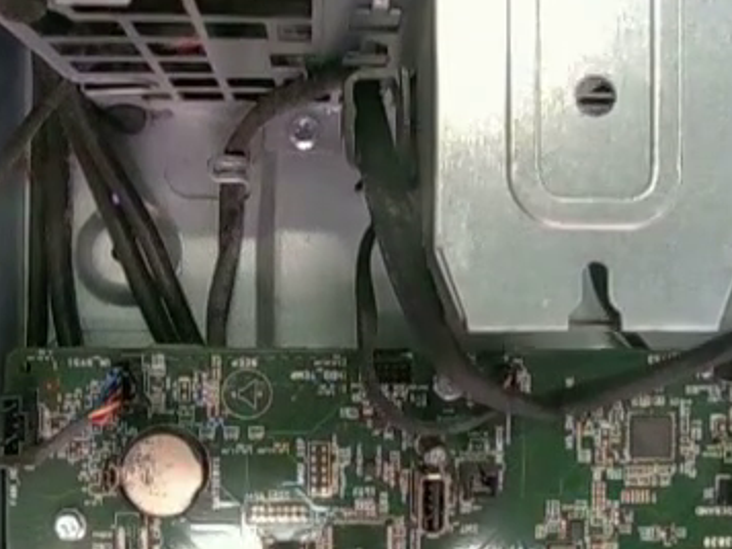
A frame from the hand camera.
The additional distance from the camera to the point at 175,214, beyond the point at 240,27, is 7 centimeters.
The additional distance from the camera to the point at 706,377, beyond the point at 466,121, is 9 centimeters.
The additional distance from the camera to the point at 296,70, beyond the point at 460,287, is 6 centimeters.
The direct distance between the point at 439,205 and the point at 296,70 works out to 7 centimeters.
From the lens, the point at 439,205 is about 12 centimeters away.
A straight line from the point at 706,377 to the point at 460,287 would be 12 centimeters long.
